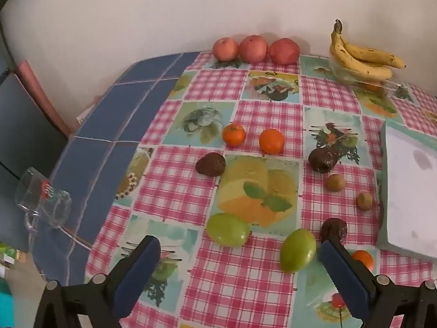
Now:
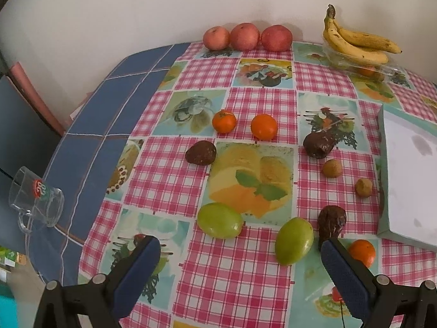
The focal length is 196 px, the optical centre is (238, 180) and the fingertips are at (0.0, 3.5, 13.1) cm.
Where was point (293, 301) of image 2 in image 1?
[295, 307]
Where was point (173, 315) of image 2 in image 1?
[180, 319]
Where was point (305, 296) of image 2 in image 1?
[307, 302]
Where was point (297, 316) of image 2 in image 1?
[299, 321]
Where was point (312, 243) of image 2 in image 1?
[314, 253]
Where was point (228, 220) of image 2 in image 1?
[236, 230]
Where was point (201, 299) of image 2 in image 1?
[208, 303]
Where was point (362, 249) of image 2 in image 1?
[362, 259]
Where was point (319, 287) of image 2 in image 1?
[319, 294]
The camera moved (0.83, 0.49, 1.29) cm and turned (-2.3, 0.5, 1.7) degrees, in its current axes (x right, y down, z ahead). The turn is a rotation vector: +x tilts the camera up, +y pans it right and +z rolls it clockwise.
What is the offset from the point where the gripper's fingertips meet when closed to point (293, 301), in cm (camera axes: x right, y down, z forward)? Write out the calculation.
Match in image 1: (295, 307)
Lens distortion: too large to triangulate
Depth by eye ≈ 17.6 cm
Right of the camera ≈ 5.9 cm
Down from the camera ≈ 13.1 cm
Offset = (right, down, depth) - fingertips = (5.9, 13.1, 17.6) - (0.0, 3.5, 13.1) = (5.9, 9.6, 4.5) cm
Is that point where the fingertips would close? no
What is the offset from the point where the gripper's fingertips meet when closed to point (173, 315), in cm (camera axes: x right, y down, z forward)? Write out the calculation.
Match in image 1: (180, 319)
Lens distortion: too large to triangulate
Depth by eye ≈ 17.2 cm
Right of the camera ≈ -7.3 cm
Down from the camera ≈ 15.2 cm
Offset = (right, down, depth) - fingertips = (-7.3, 15.2, 17.2) - (0.0, 3.5, 13.1) = (-7.3, 11.7, 4.1) cm
Is that point where the fingertips would close? no
